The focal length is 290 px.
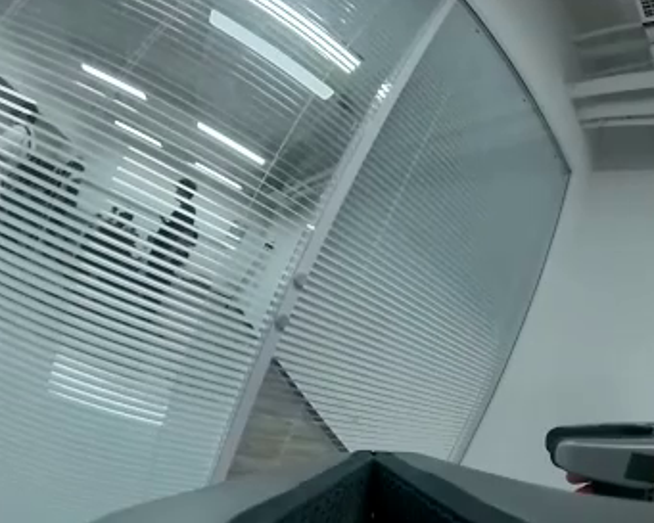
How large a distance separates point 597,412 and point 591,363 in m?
0.250

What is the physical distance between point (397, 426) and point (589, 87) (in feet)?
7.028

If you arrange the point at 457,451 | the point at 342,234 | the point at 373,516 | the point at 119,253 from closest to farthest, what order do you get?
1. the point at 373,516
2. the point at 119,253
3. the point at 342,234
4. the point at 457,451

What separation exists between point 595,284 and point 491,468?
3.734 ft

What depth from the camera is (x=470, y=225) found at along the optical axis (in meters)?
0.996

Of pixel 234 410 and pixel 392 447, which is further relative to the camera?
pixel 392 447

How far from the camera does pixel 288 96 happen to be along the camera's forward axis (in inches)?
27.56

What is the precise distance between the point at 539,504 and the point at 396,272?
2.736ft

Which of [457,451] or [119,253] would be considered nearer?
[119,253]

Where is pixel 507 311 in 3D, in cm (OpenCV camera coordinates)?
(82.0, 20.9, 114.8)

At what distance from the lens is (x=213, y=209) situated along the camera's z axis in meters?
0.648

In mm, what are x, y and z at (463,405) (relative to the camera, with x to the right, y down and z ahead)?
(587, 620, 1064)

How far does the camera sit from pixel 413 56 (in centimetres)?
83.1

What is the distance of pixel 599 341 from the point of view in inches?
40.12

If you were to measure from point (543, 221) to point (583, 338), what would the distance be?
25.32 inches

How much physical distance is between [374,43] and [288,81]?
1.054 feet

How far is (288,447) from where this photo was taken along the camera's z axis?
72.7 cm

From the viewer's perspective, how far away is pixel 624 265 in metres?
1.097

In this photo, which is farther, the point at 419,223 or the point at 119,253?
the point at 419,223

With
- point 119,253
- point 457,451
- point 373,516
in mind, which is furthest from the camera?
point 457,451

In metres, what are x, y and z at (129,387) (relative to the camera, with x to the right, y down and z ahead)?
(-0.458, 0.267, 0.565)

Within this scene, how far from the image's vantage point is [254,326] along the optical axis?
0.693 meters

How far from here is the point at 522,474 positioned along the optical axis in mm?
949
